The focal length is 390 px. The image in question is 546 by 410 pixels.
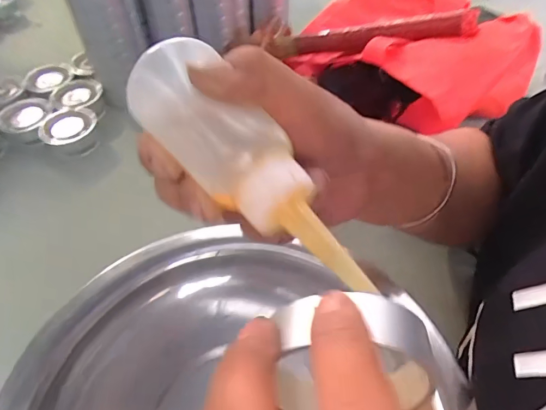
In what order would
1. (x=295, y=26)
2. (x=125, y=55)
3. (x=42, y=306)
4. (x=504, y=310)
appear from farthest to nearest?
(x=295, y=26), (x=42, y=306), (x=125, y=55), (x=504, y=310)

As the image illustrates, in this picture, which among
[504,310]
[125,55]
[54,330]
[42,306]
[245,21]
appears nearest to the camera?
[504,310]

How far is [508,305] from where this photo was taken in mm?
246

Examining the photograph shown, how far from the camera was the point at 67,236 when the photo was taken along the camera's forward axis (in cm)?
53.0

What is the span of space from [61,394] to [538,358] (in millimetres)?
298

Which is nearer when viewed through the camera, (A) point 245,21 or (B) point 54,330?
(B) point 54,330

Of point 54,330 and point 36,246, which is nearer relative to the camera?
point 54,330

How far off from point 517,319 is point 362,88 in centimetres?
33.3

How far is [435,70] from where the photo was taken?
16.79 inches

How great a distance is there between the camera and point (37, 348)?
273mm

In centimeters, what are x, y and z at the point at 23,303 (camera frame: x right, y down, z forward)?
(-34.2, 13.5, 53.6)

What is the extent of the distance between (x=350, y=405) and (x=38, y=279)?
563 millimetres

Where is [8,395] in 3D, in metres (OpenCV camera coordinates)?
(-0.175, 0.125, 0.257)

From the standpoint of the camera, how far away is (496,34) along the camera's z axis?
1.485 feet

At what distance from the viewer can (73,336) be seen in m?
0.28

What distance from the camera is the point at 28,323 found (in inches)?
21.32

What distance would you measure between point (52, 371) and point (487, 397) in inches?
11.32

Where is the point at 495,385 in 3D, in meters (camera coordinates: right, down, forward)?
(0.133, 0.108, 0.233)

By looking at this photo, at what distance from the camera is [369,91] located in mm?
495

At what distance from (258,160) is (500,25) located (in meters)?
0.45

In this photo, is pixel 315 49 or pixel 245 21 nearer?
pixel 315 49

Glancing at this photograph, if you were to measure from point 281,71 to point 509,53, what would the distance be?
39.3cm

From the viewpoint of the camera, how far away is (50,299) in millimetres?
550
